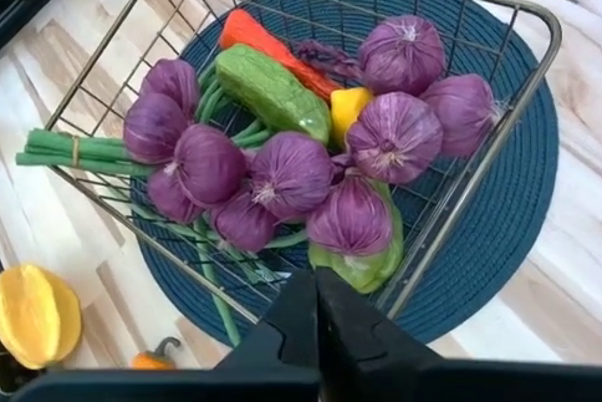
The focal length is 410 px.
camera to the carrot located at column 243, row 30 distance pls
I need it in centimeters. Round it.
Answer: 34 cm.
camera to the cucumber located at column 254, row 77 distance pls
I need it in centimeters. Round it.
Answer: 31 cm.
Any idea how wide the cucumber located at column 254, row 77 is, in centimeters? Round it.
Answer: 4 cm.
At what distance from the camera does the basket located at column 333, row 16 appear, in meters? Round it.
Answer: 0.40 m.
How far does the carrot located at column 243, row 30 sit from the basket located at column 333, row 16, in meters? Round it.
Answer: 0.11 m.
